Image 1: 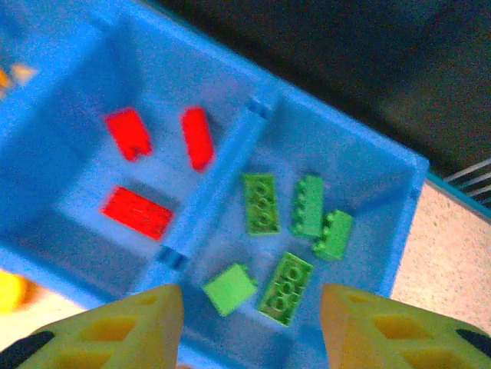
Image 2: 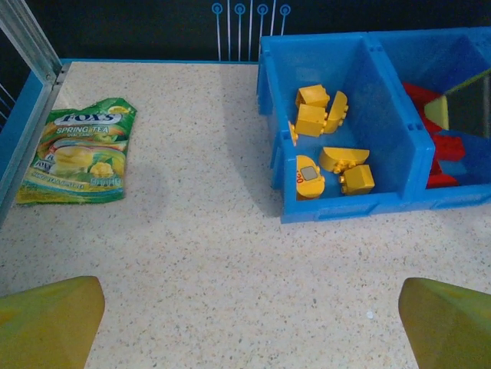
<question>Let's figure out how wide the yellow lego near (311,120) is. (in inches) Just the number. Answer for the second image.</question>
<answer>1.7</answer>
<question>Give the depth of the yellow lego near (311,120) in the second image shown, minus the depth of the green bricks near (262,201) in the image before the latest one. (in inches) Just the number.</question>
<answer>4.6</answer>
